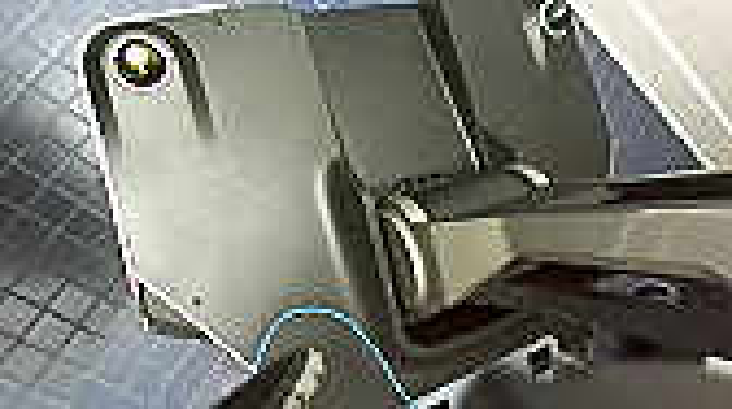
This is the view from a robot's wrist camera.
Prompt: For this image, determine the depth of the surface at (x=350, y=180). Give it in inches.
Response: I'd say 15.7 in.

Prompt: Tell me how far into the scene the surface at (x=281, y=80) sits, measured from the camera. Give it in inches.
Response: The surface at (x=281, y=80) sits about 16.5 in away.

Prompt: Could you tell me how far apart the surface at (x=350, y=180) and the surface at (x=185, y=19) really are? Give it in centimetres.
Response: Roughly 23.5 cm in a straight line.

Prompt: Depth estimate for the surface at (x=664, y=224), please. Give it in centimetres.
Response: Close to 18.1 cm.

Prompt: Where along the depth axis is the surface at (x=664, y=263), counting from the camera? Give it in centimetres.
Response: The camera is 18.4 cm from the surface at (x=664, y=263).

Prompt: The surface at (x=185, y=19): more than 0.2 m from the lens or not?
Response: Yes

